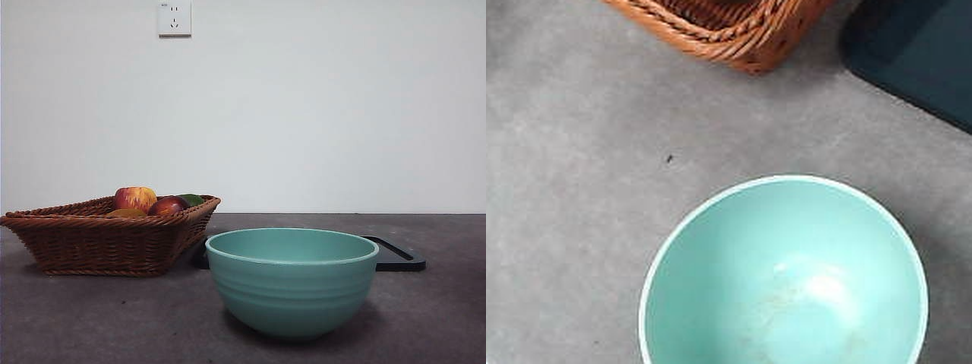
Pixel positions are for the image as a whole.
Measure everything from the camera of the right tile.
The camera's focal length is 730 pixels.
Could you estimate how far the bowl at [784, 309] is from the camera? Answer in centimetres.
~35.2 centimetres

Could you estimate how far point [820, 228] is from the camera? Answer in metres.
~0.345 metres

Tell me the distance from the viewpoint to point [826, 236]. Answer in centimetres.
~34.7 centimetres

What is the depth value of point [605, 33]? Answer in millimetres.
~484 millimetres

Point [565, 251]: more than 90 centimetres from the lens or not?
no

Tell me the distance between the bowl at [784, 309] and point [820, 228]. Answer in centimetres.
~4.3 centimetres

